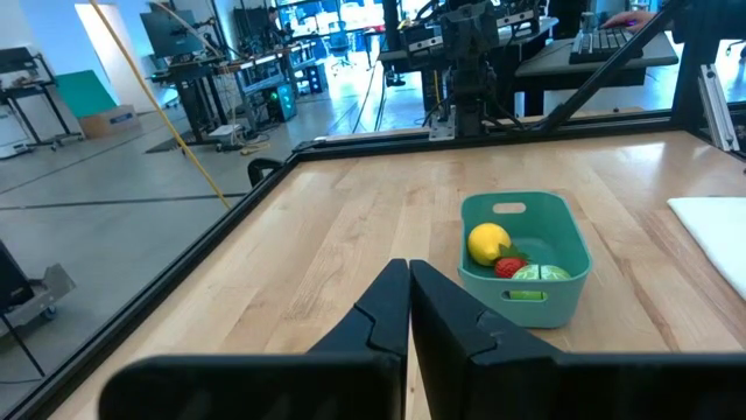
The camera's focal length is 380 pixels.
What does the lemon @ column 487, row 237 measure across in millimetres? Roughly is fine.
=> 39 mm.
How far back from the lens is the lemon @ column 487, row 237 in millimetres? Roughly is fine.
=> 370 mm.
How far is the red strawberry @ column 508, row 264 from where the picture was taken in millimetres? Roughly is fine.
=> 344 mm.
